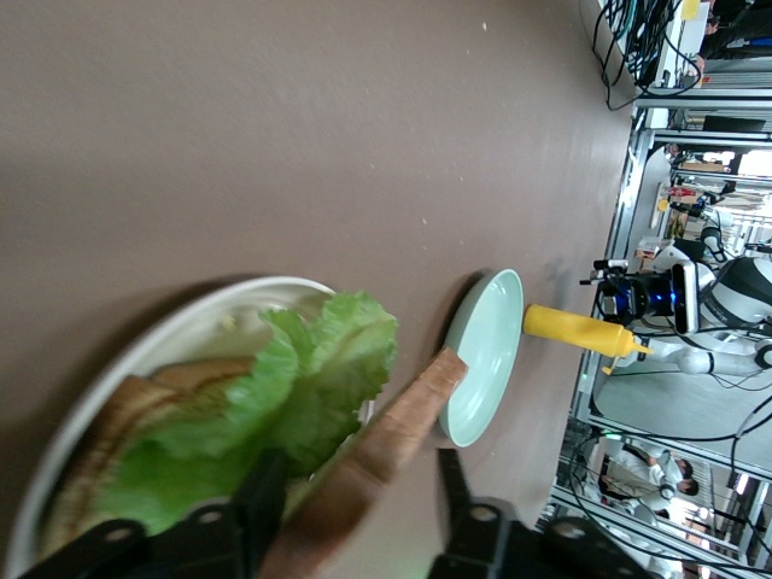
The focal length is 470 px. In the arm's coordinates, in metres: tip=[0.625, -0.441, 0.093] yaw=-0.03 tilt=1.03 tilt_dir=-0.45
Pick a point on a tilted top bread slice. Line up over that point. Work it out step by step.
Tilted top bread slice: at (398, 436)
Where the gripper would land: (316, 449)
Gap right in the picture: about 0.002 m
Gap up in the picture: about 0.021 m
Picture right, in the arm's axes = (cos(yaw), sin(yaw)) = (cos(-0.03), sin(-0.03)) = (1.000, -0.030)
Picture up, in the arm's axes = (-sin(yaw), cos(yaw)) = (0.030, 1.000)
Move = gap right * picture right + gap up * picture up = 0.002 * (1.000, -0.030) + 0.021 * (0.030, 1.000) = (0.003, 0.021) m
Goal = tip + move = (0.625, -0.441) + (0.003, 0.021) = (0.628, -0.420) m
Length of the move = sqrt(0.003^2 + 0.021^2) = 0.021 m
Already lined up (within 0.02 m)? 0.021 >= 0.02, so no
